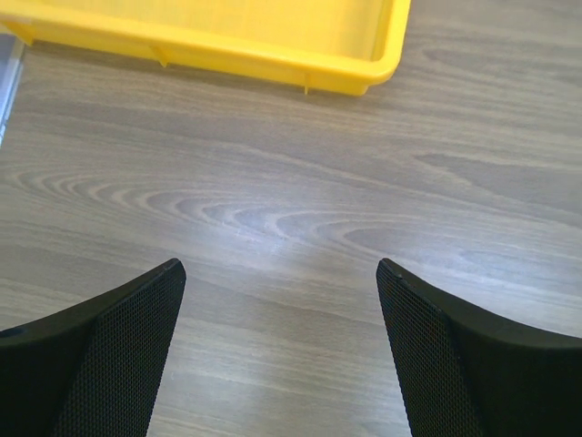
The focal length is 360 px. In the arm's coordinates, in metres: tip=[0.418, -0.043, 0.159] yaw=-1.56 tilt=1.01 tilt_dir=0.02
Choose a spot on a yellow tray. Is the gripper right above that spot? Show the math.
Yellow tray: pixel (340, 45)
Spot straight below the gripper: (289, 269)
Offset right in the image ≈ 0.046 m
Offset up in the image ≈ 0.194 m
Image right, in the arm's axes = (cos(yaw), sin(yaw)) = (cos(-1.56), sin(-1.56)) = (0.011, -1.000)
Image up, in the arm's axes = (-sin(yaw), cos(yaw)) = (1.000, 0.011)
Move = offset right × image right + offset up × image up = 0.046 × (0.011, -1.000) + 0.194 × (1.000, 0.011) = (0.195, -0.044) m
Goal = tip + move = (0.418, -0.043) + (0.195, -0.044) = (0.613, -0.087) m
Distance to move = √(0.195² + (-0.044)²) = 0.200 m
Lined up (within 0.02 m)? 0.200 ≥ 0.02, so no
